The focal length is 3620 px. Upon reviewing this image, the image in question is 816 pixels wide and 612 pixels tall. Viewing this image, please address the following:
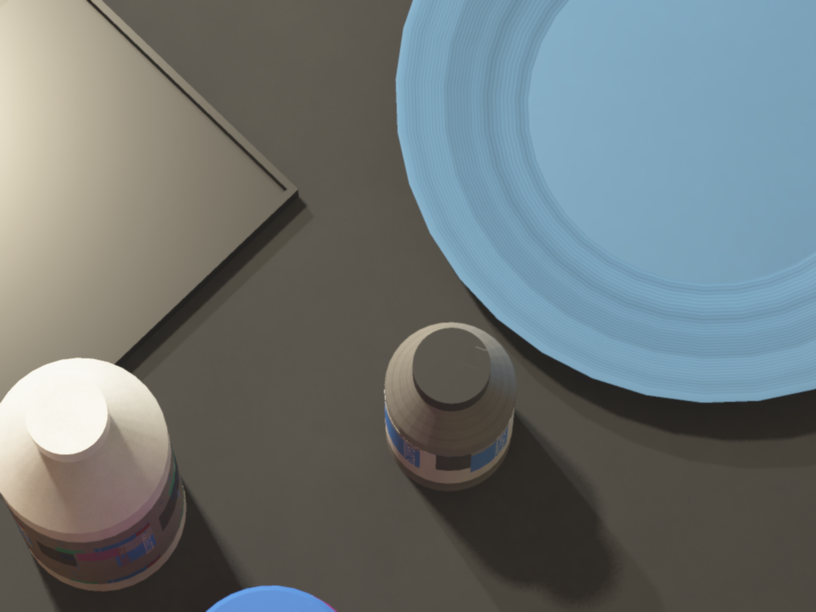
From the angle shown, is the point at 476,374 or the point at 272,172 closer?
the point at 476,374

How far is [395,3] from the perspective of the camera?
60.31 inches

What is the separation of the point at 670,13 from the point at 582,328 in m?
0.147

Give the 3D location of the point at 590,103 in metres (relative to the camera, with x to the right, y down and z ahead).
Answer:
(0.076, -0.085, 1.516)

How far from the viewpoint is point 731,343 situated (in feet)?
4.850

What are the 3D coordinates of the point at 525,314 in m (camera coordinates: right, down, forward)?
(0.048, 0.003, 1.475)

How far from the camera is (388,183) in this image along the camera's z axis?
4.956 feet

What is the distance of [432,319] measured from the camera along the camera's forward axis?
1495mm

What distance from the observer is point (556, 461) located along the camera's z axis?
147.9 cm

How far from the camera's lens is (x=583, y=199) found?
4.936 ft

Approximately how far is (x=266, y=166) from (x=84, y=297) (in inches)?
3.65

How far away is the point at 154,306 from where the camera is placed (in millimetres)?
1493

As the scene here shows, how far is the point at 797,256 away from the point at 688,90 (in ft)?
0.277

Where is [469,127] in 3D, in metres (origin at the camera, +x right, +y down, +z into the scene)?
(0.026, -0.074, 1.504)

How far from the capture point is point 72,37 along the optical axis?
5.002 feet

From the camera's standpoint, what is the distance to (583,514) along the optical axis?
1.473m

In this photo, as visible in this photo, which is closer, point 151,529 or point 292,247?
point 151,529

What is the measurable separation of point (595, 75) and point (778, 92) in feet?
0.253

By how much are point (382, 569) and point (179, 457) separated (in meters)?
0.095

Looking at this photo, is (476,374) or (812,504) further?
(812,504)
